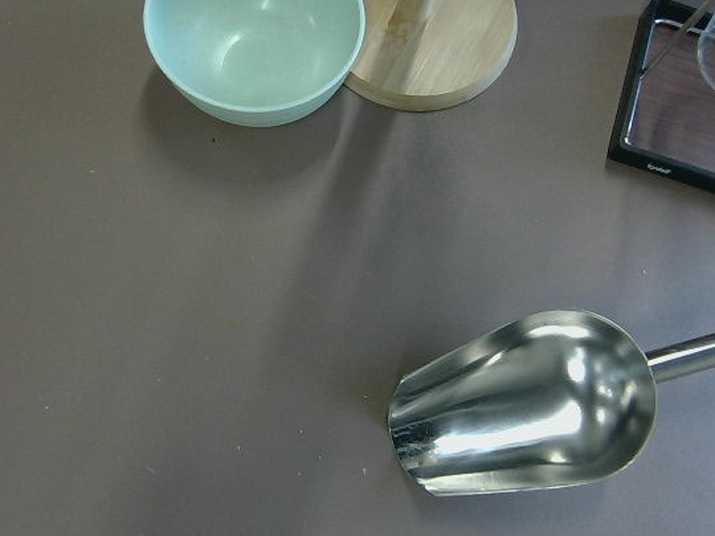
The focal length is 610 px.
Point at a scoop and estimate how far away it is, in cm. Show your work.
Position in the image: (543, 404)
Edge pixels: (576, 311), (590, 480)
Size in the image = sqrt((590 - 576)^2 + (480 - 311)^2) = 170 px
Actual size ≈ 9.5 cm
Depth = focal length * actual size / size in the image = 610 * 9.5 / 170 = 34.1 cm
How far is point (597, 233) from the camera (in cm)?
41.2
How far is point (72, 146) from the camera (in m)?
0.40
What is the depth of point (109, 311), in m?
0.38
